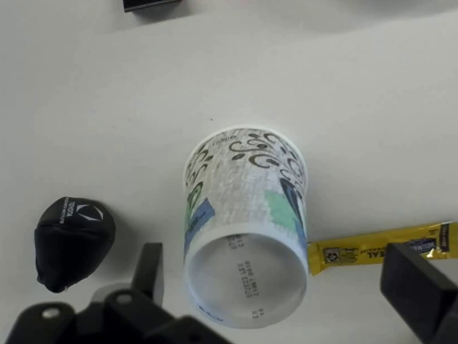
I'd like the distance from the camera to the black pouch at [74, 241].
10.7 inches.
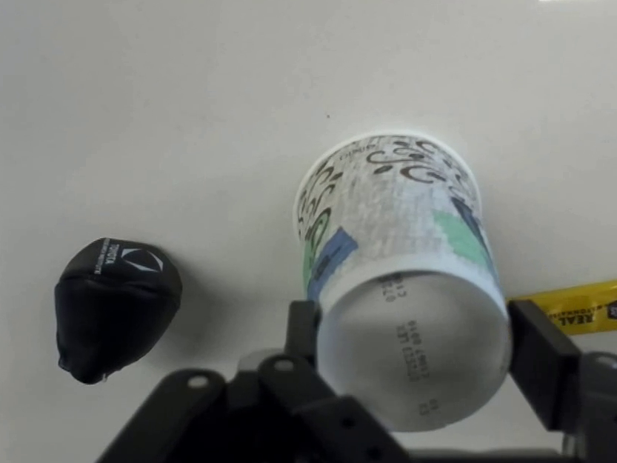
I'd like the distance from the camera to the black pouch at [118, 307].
9.1 inches.
